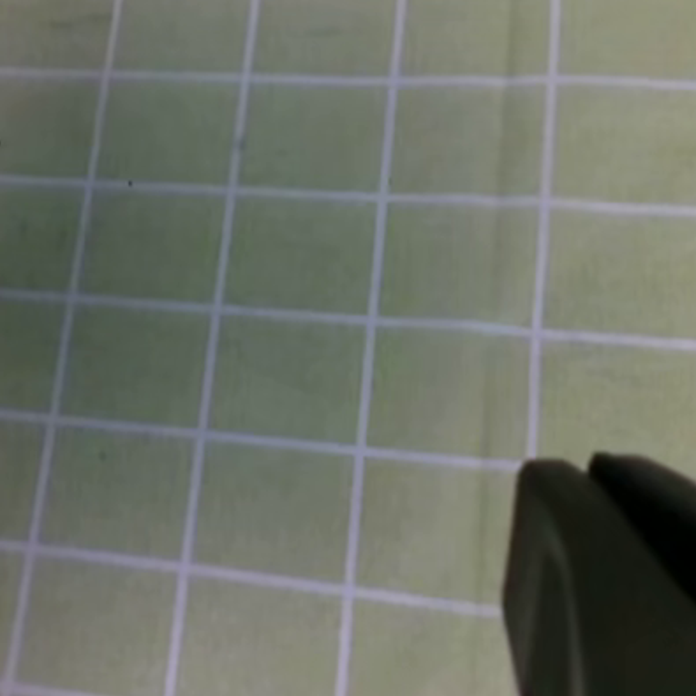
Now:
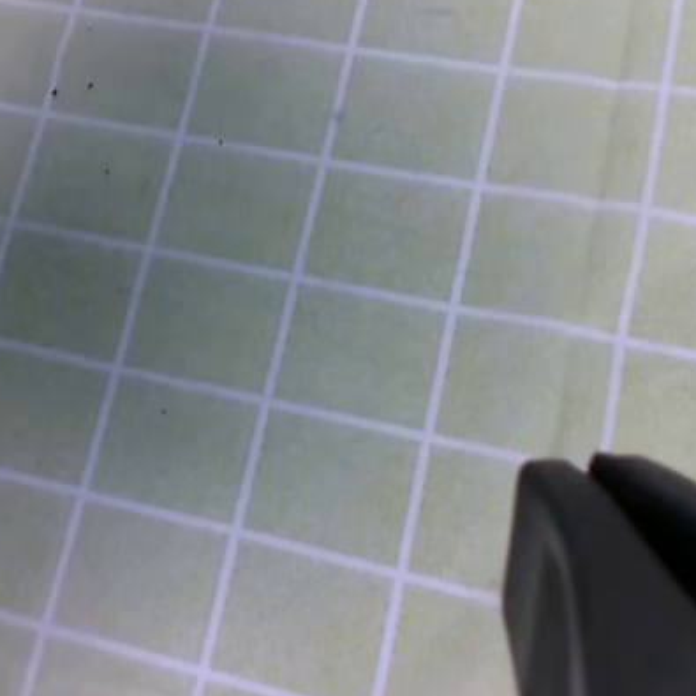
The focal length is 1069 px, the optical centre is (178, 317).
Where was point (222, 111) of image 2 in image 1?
[128, 154]
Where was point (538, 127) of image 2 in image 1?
[434, 133]
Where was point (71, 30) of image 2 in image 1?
out of view
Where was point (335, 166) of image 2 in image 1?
[243, 194]
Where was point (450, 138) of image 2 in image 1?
[350, 154]
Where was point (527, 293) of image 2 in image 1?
[441, 297]
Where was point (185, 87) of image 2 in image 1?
[90, 134]
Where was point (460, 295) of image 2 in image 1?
[377, 307]
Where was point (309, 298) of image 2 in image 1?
[232, 328]
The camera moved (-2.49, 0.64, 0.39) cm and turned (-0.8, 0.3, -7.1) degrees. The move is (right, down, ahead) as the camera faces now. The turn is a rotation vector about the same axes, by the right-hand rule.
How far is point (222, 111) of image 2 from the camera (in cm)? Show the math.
Same point in image 1: (128, 154)
Lens distortion: small
With the camera's turn undone = (128, 154) rotated by (0.8, -0.3, 7.1) degrees = (144, 133)
Shift in x = 144 - 222 = -78 px
Pixels from centre = 144 - 178 = -34 px
Depth = (focal length * move right - pixels from centre * move ahead) / shift = (1069 * (-2.49) - (-34) * 0.39) / (-78) = (-2661.81 - (-13.26)) / (-78) = -2648.55 / (-78) = 34.0 cm
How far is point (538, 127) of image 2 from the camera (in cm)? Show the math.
Same point in image 1: (434, 133)
Lens distortion: small
With the camera's turn undone = (434, 133) rotated by (0.8, -0.3, 7.1) degrees = (450, 151)
Shift in x = 450 - 538 = -88 px
Pixels from centre = 450 - 178 = 272 px
Depth = (focal length * move right - pixels from centre * move ahead) / shift = (1069 * (-2.49) - 272 * 0.39) / (-88) = (-2661.81 - 106.08) / (-88) = -2767.89 / (-88) = 31.5 cm
